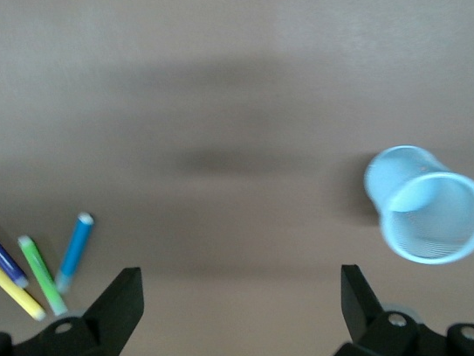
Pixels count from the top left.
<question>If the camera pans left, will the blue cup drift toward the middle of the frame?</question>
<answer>No.</answer>
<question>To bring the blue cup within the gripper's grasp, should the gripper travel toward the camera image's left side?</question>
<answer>No.</answer>
